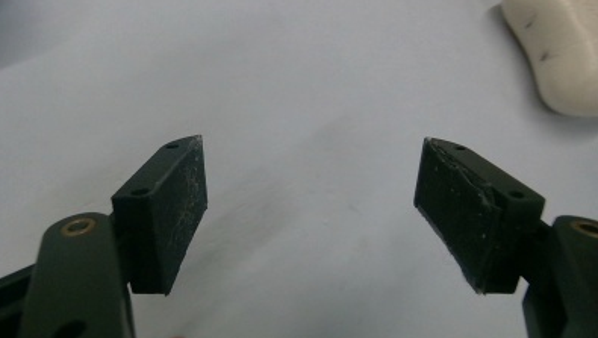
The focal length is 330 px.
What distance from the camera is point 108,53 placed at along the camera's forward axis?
6.11 inches

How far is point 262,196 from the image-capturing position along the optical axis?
0.14m

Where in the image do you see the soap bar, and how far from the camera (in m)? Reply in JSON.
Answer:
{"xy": [565, 46], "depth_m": 0.174}

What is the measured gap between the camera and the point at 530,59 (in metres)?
0.19

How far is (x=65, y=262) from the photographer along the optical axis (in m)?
0.06

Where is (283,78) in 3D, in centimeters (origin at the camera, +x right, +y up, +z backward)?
(-0.8, 4.7, -16.8)

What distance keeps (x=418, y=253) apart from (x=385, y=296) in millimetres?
25

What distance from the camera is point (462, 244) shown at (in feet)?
0.28

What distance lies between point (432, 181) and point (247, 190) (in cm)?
7.7

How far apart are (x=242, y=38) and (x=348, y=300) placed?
0.451ft

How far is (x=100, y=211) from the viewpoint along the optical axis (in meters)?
0.13

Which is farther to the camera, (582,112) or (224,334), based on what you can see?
(582,112)

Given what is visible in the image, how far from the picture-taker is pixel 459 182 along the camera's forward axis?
3.39 inches

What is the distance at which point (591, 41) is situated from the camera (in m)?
0.17

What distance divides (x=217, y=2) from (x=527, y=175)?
0.621 feet

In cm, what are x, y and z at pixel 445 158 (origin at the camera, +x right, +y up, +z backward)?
(4.1, 0.3, -9.4)

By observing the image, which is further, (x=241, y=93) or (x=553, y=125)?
(x=553, y=125)

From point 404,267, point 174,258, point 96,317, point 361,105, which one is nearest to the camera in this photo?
point 96,317
